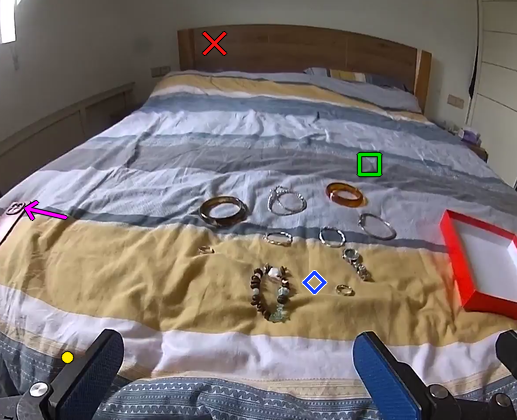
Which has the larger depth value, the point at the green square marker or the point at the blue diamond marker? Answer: the point at the green square marker
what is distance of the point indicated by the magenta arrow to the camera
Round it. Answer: 0.47 m
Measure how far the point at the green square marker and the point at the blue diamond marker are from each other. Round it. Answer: 0.46 m
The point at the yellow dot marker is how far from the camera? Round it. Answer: 0.21 m
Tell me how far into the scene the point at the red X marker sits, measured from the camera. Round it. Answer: 1.71 m
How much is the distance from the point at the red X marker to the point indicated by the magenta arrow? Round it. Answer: 1.75 m
